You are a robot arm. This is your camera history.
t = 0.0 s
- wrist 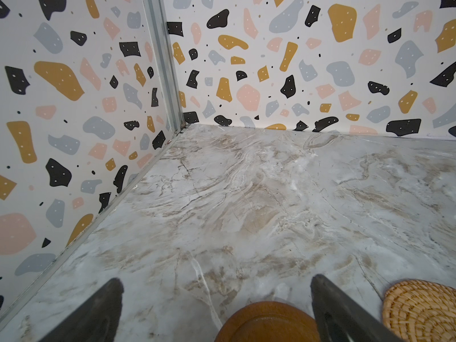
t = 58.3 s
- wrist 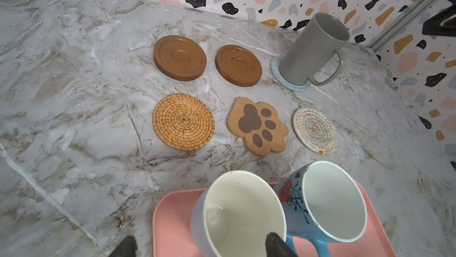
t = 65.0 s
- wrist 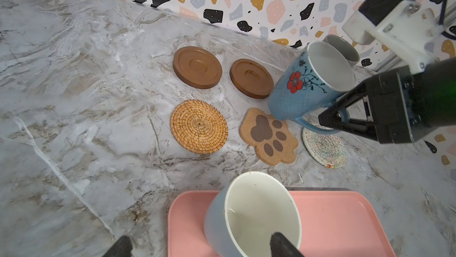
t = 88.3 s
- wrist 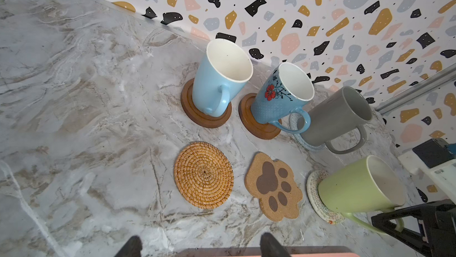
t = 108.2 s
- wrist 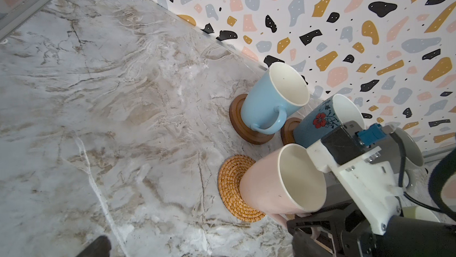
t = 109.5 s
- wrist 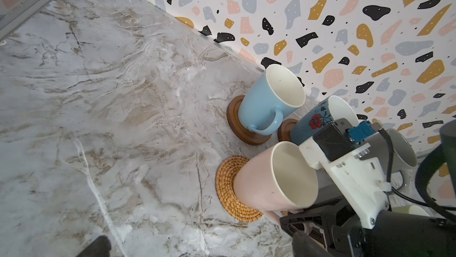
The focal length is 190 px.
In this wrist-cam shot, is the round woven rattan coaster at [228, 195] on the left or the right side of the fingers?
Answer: Right
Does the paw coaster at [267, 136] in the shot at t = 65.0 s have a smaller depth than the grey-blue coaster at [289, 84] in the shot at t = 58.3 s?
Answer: Yes
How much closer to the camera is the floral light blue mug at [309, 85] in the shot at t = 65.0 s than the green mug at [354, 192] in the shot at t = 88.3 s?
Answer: 6.8 centimetres
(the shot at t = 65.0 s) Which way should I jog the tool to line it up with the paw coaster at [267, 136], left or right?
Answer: Right
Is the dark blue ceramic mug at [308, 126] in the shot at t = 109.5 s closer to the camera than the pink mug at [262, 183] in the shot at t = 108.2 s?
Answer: No
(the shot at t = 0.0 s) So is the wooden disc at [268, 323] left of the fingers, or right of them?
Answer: Right
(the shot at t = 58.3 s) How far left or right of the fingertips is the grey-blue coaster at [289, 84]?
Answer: 20.8 centimetres to the right
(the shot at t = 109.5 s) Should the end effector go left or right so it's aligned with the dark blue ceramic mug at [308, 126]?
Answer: Right
